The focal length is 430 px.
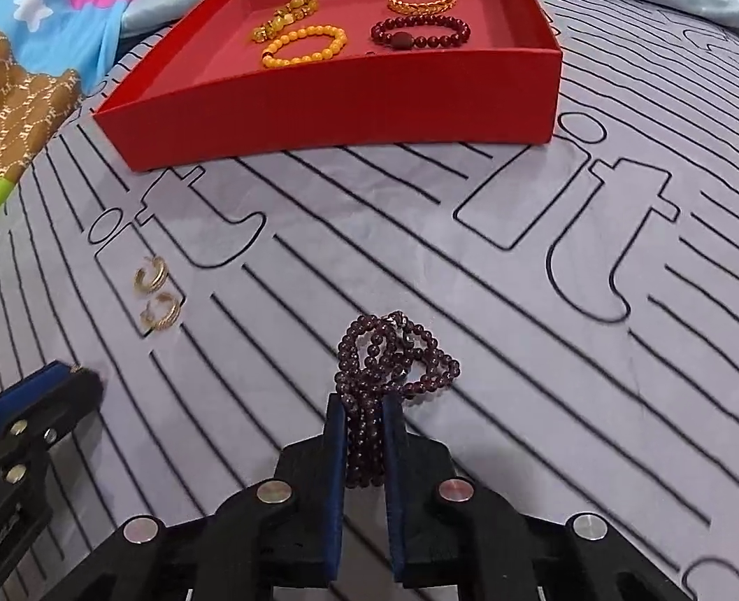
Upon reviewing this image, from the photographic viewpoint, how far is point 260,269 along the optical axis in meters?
0.181

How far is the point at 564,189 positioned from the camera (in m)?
0.174

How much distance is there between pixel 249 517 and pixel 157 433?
104 millimetres

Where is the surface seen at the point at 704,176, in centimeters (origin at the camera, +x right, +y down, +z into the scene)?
(16.9, -6.3, 16.4)

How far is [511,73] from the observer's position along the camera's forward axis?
0.508 ft

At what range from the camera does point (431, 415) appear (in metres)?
0.138

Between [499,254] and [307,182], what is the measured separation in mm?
96

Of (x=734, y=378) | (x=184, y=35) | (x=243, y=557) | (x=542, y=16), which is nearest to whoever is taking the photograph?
(x=243, y=557)

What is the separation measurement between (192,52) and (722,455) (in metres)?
0.395

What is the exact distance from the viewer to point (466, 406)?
137 millimetres

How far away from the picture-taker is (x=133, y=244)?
0.673 ft

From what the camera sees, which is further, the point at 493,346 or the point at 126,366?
the point at 126,366

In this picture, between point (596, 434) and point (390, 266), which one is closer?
point (596, 434)

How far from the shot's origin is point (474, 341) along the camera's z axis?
148 millimetres

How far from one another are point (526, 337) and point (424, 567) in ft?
0.325

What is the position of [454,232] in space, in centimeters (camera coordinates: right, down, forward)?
(3.4, -2.7, 17.2)

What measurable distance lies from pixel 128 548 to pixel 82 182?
11.08 inches

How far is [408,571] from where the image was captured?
2.50 inches

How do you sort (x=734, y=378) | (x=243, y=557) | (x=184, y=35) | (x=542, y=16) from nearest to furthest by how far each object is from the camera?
(x=243, y=557) → (x=734, y=378) → (x=542, y=16) → (x=184, y=35)

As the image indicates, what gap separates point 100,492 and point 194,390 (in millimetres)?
63

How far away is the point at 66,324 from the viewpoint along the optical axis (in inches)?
7.40

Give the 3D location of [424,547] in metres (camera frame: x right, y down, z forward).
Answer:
(0.010, 0.043, 0.066)

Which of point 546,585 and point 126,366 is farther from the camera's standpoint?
point 126,366
